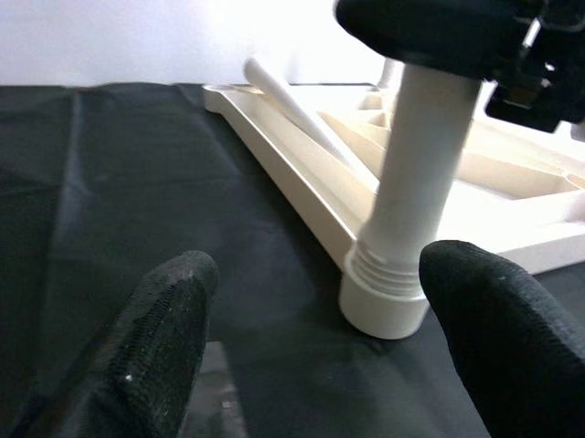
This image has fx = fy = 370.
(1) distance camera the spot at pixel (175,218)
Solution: 30 cm
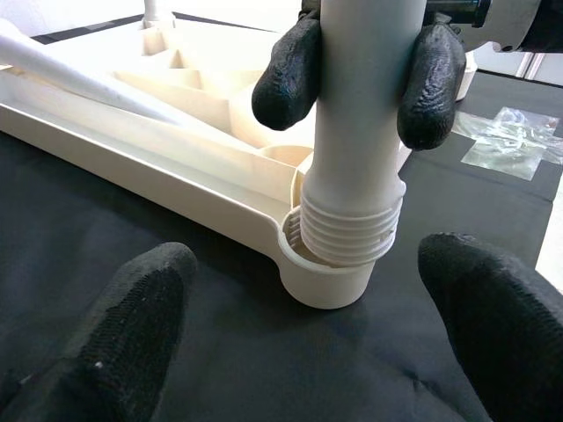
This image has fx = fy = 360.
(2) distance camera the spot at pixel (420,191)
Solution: 30 cm
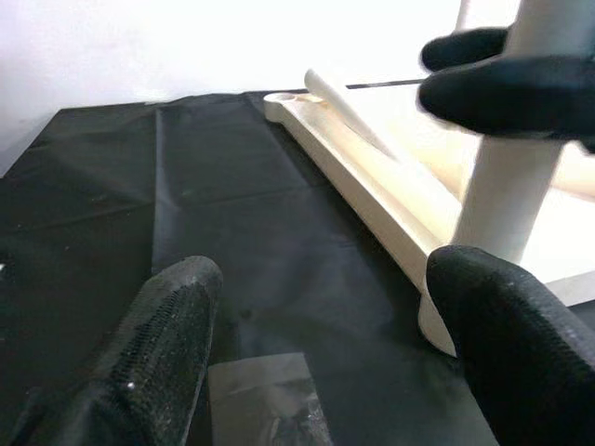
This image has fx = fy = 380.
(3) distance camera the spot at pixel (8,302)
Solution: 26 cm
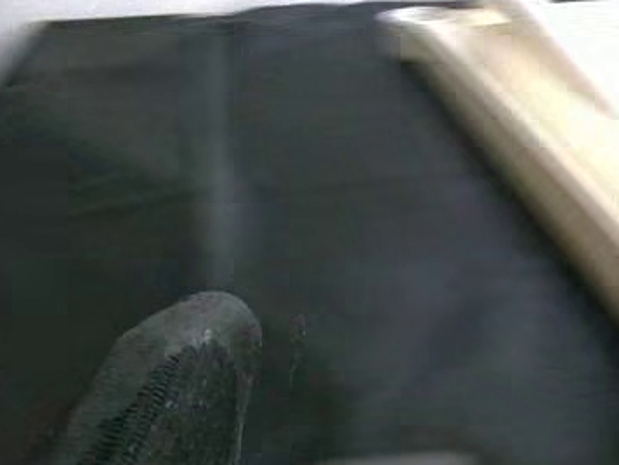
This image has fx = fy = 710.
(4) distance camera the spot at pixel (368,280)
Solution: 34 cm
